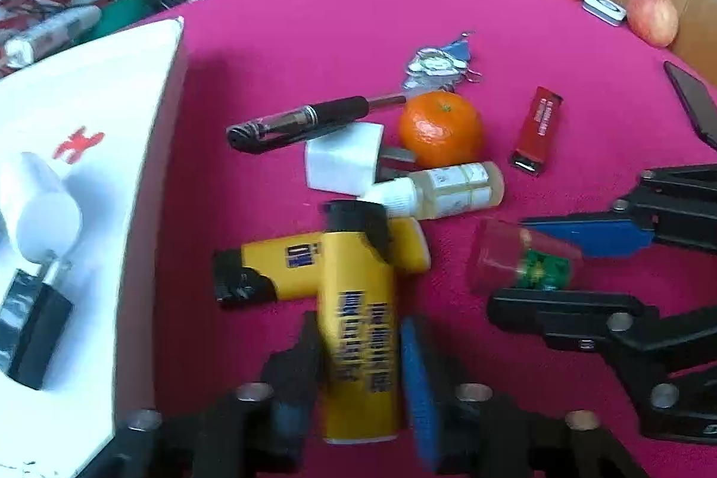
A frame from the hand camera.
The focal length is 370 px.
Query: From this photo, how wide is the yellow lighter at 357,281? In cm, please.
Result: 2.3 centimetres
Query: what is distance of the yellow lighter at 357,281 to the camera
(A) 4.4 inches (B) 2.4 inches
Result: A
